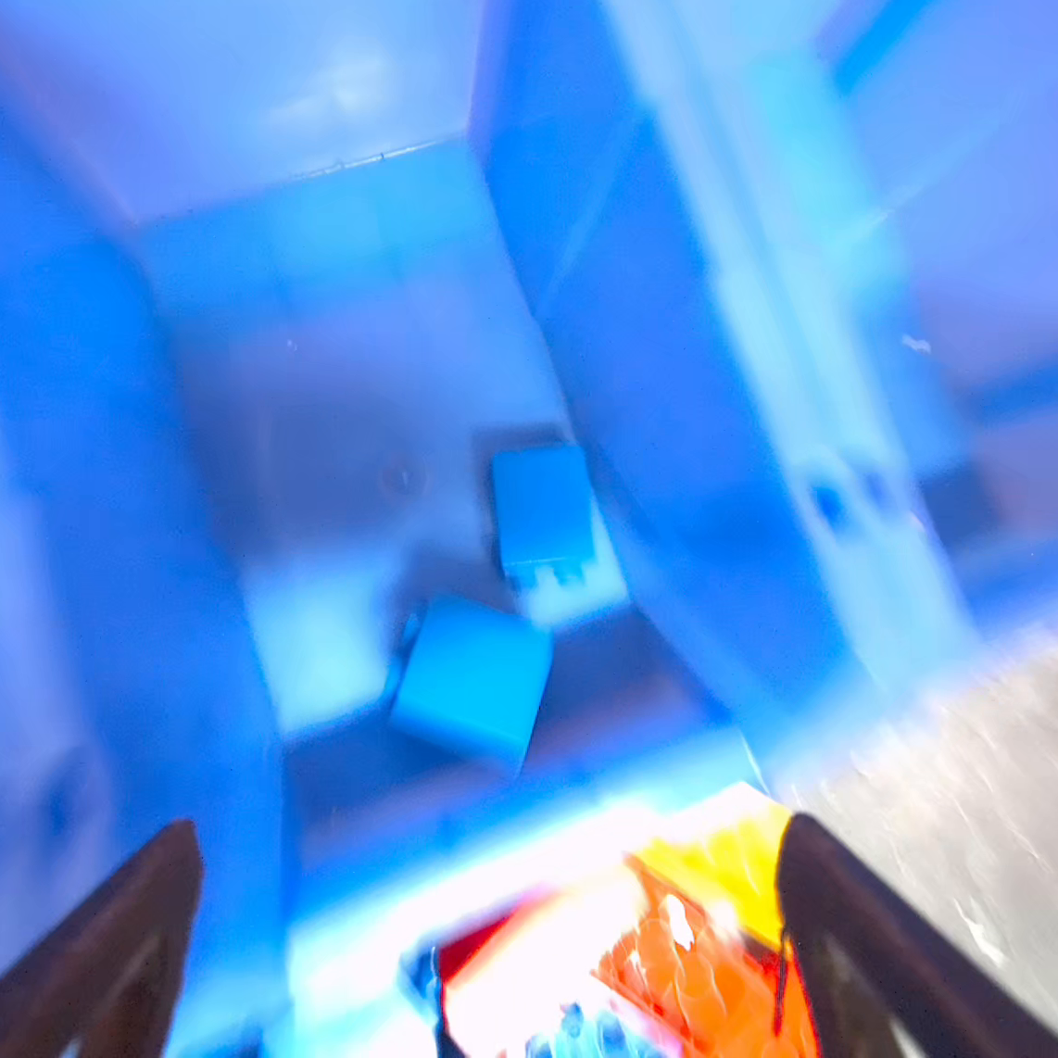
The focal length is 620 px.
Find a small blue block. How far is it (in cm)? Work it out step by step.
Position in the image: (479, 661)
Edge pixels: (408, 658), (540, 701)
Apparent size = √((540 - 408)² + (701 - 658)²) = 139 px
Real size ≈ 4.1 cm
Depth = focal length × real size / apparent size = 620 × 4.1 / 139 = 18.3 cm
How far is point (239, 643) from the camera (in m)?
0.195
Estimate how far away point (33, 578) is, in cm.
10.5
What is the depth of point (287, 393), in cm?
22.1
